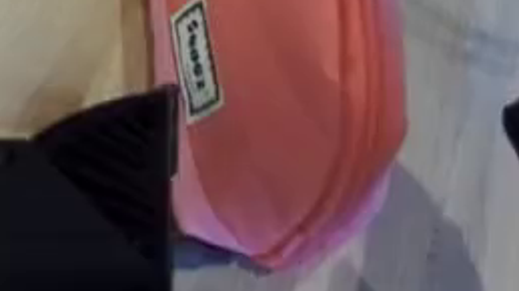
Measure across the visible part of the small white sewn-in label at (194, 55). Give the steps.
Actual span ≈ 3.6 cm
Edge pixels: (186, 7), (206, 116)
Apparent span = √((206 − 186)² + (116 − 7)²) = 111 px
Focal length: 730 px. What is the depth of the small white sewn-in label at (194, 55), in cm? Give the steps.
Distance = focal length × actual span / apparent span = 730 × 3.6 / 111 = 23.7 cm
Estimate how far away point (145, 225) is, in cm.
12.9
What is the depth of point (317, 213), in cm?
20.1
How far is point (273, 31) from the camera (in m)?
0.20
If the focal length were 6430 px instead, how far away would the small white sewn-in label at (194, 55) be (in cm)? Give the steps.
Distance = focal length × actual span / apparent span = 6430 × 3.6 / 111 = 208.5 cm
